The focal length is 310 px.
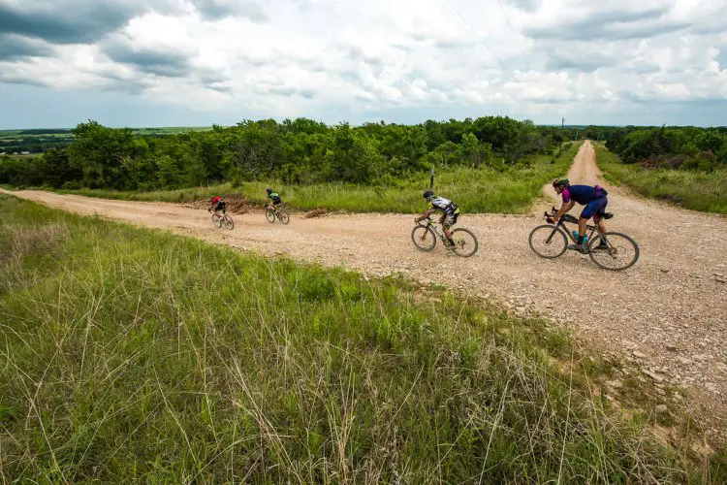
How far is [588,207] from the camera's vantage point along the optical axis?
26.3 ft

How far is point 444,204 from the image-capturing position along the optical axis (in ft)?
28.8

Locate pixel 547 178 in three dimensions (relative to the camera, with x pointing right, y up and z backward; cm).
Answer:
(1515, 524, -2581)

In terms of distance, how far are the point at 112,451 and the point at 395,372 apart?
9.41 feet

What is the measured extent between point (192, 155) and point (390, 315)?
40345mm

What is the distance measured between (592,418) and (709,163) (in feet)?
129

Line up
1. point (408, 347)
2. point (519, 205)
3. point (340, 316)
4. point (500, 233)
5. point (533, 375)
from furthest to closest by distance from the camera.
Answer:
point (519, 205)
point (500, 233)
point (340, 316)
point (408, 347)
point (533, 375)

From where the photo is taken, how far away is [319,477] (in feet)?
8.57

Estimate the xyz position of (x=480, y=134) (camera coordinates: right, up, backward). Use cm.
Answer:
(2454, 2271, -6575)

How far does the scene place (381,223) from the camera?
13336 mm

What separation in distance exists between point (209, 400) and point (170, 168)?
43.7 meters

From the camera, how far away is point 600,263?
8.00m

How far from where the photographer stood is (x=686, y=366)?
452cm

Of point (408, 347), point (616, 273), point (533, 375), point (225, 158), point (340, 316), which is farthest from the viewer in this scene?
point (225, 158)

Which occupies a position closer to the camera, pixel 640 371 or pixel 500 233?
pixel 640 371

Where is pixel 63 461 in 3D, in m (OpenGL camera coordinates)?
(-2.63, -1.92, -2.74)

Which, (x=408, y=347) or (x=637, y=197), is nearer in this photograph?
(x=408, y=347)

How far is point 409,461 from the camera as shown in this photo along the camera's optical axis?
260cm

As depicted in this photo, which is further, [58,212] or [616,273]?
[58,212]

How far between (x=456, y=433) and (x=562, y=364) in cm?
253

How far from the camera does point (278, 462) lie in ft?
8.42

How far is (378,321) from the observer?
16.0ft

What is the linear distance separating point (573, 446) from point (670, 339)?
12.9ft
